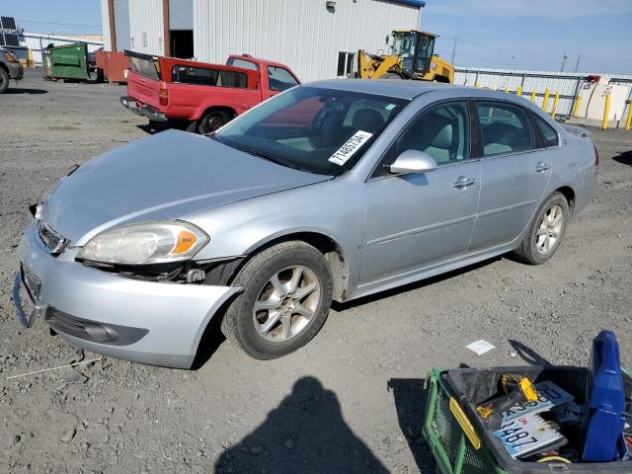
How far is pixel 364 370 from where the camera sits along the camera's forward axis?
296 centimetres

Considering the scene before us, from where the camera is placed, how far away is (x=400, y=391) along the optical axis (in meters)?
2.81

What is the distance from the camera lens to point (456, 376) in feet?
7.30

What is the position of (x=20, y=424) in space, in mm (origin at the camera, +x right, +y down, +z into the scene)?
(-1403, 888, 2326)

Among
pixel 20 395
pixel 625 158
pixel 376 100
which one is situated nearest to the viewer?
pixel 20 395

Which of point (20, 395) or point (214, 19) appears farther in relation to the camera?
point (214, 19)

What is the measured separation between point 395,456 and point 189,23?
24487mm

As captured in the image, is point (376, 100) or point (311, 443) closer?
point (311, 443)

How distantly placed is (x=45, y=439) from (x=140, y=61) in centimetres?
955

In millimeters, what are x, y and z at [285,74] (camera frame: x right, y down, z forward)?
(-723, -3897, 11766)

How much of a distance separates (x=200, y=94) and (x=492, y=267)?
23.8ft

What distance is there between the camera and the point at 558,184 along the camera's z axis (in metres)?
4.39

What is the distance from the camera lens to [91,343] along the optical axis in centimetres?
244

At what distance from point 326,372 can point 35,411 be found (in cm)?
152

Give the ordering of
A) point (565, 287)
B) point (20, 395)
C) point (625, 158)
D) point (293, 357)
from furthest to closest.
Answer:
point (625, 158) → point (565, 287) → point (293, 357) → point (20, 395)

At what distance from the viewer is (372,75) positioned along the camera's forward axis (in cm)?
2084

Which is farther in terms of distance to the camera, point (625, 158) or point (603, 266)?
point (625, 158)

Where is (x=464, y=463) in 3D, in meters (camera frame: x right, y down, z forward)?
(0.59, 0.90, 1.95)

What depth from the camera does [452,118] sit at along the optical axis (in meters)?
3.64

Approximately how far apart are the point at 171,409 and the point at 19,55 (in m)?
37.5

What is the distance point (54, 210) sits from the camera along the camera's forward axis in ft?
9.02

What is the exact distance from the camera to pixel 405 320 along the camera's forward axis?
11.6ft

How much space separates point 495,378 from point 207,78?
924cm
